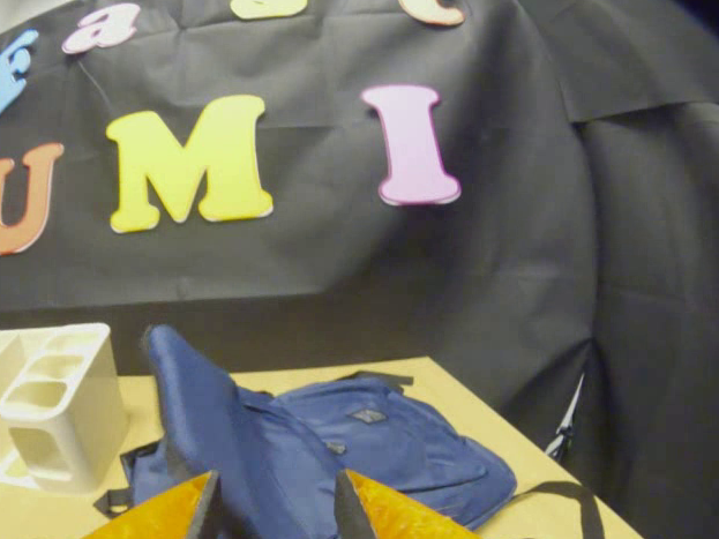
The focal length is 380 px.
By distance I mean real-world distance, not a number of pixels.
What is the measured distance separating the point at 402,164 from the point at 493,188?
0.192 m

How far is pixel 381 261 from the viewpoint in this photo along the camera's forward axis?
732 millimetres

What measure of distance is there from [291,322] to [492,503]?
0.546 meters

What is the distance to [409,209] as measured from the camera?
0.724 metres

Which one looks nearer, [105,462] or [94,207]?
[105,462]

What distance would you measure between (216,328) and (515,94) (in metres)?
0.859

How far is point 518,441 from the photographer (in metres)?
0.465

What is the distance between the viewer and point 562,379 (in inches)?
29.78

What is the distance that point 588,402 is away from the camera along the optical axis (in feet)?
2.257

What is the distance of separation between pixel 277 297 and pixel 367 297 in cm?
17.3

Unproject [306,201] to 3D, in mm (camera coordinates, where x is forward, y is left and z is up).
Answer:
(714, 95, 150)

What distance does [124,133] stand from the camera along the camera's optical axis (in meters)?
0.670

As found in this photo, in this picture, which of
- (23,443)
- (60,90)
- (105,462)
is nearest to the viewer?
(23,443)

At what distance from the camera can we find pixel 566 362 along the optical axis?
0.753 m

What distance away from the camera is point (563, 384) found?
29.84 inches

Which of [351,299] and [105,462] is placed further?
[351,299]

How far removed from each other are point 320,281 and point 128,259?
0.401 meters

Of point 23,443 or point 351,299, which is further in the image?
point 351,299

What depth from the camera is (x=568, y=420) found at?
2.415ft

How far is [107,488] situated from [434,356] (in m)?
0.655

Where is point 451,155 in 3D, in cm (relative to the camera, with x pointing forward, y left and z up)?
(71.8, -19.2, 26.2)

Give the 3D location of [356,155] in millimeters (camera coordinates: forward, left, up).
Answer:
(717, -3, 254)

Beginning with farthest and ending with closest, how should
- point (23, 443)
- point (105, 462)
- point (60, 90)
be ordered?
1. point (60, 90)
2. point (105, 462)
3. point (23, 443)
